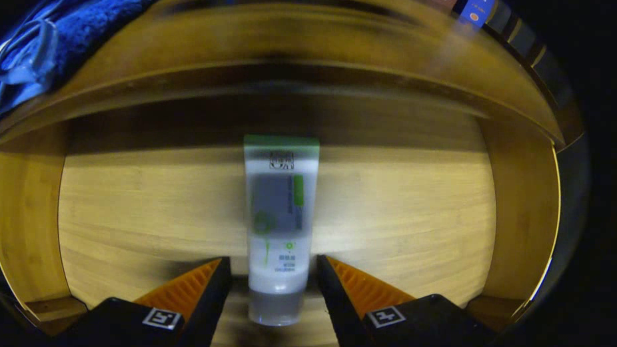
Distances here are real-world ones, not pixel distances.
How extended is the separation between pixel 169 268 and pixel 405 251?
185 mm

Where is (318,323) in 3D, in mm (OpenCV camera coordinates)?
(15, 144, 143)

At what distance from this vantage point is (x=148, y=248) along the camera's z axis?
0.404 ft

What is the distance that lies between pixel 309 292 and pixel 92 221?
0.20 meters

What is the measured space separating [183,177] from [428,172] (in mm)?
182

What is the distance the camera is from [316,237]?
14.3 centimetres

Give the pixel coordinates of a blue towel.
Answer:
(110, 9)

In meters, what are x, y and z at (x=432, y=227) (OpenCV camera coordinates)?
(0.106, 0.050, 0.158)

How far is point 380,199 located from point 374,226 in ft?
0.07

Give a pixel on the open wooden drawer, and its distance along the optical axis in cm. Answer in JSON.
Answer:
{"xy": [130, 216], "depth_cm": 12.2}

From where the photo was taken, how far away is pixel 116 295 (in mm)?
111

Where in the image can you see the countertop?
(310, 16)

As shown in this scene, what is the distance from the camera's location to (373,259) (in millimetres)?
149

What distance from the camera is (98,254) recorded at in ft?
0.37

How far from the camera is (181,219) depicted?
0.423 feet

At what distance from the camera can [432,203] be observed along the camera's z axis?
15.8cm

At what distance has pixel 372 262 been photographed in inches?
5.86
